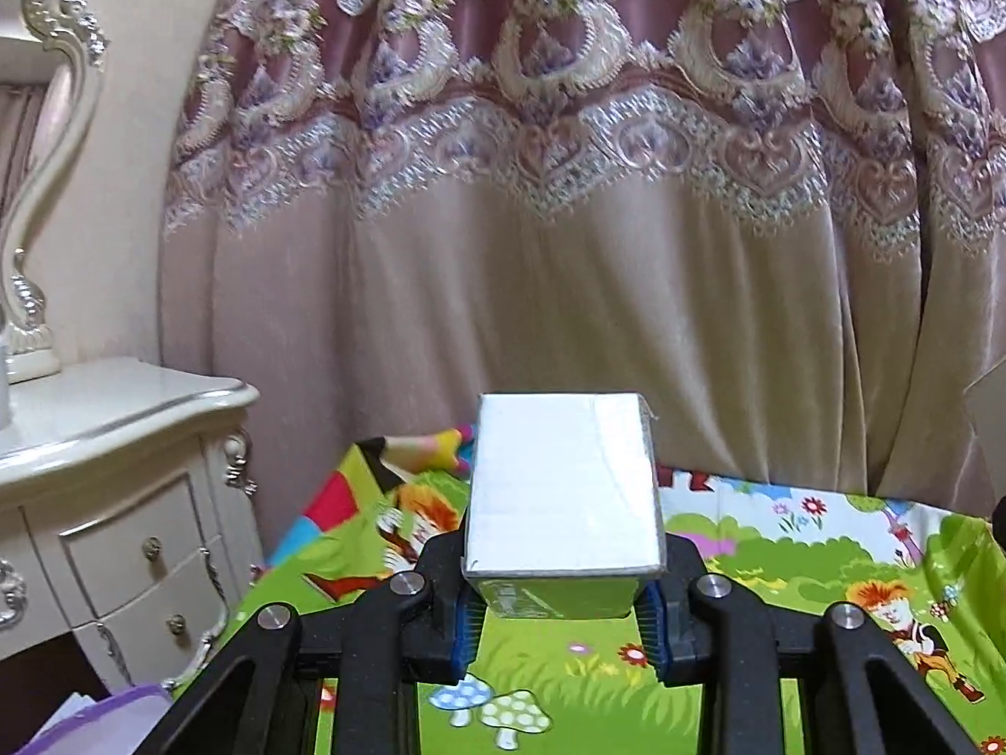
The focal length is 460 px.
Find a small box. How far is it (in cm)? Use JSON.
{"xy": [562, 515], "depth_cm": 7.8}
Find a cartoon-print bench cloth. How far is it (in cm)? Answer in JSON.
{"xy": [562, 729], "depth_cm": 28.4}
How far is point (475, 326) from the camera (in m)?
0.726
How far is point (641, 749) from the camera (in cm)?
26.2
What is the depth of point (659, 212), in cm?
59.2
